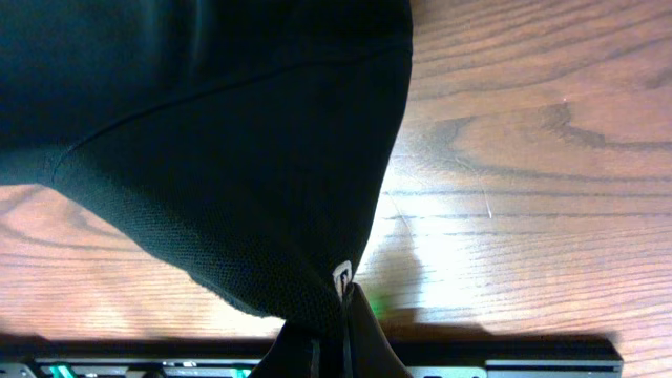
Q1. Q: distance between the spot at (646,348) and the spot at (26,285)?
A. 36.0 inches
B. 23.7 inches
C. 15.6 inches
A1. B.

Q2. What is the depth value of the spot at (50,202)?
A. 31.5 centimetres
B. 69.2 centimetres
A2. A.

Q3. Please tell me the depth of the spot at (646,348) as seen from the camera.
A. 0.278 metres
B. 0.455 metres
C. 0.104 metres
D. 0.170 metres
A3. A.

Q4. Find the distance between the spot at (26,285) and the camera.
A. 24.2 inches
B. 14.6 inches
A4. B.

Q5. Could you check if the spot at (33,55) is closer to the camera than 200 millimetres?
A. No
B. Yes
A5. A.

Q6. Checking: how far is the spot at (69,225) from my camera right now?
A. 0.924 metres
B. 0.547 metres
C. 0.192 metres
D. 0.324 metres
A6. D.

